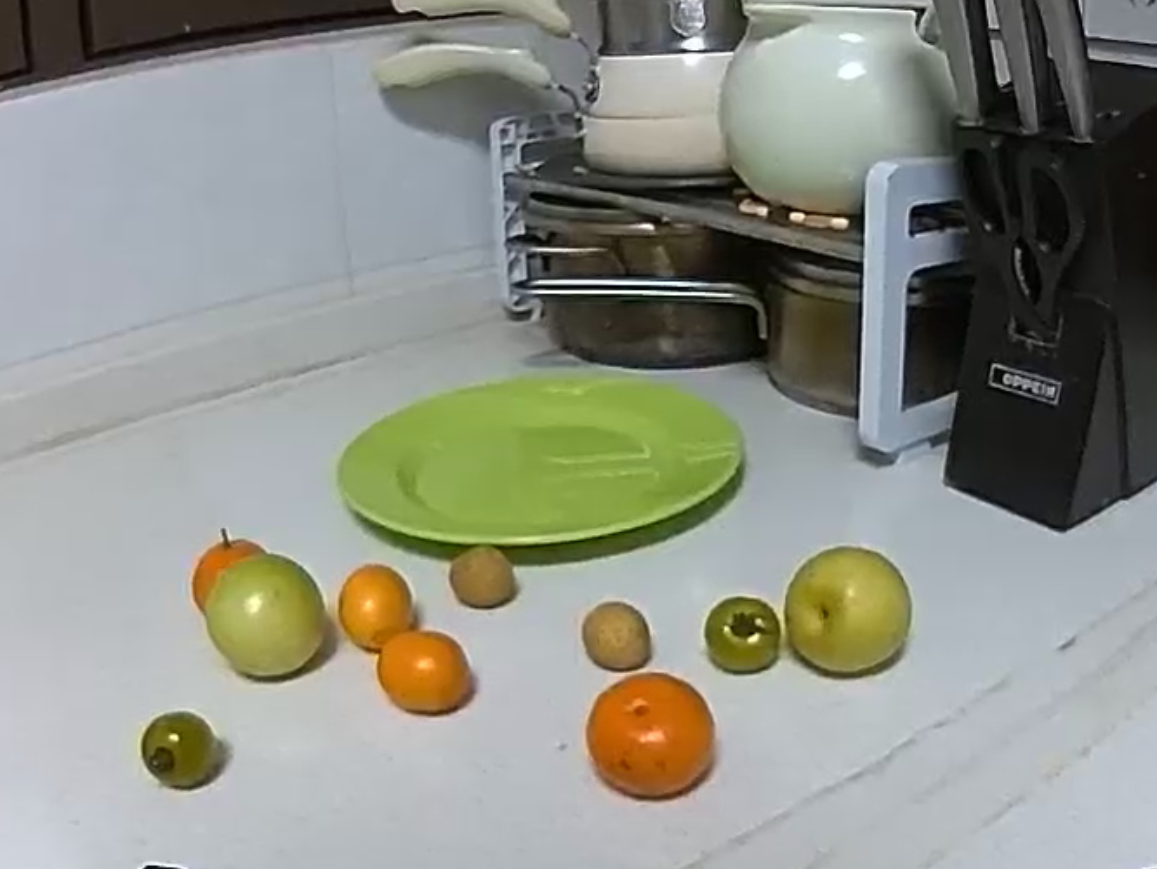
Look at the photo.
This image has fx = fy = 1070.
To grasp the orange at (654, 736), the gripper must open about 4.3 cm.
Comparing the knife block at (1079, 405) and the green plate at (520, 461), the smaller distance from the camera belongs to the knife block.
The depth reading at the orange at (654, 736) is 34.7 cm.
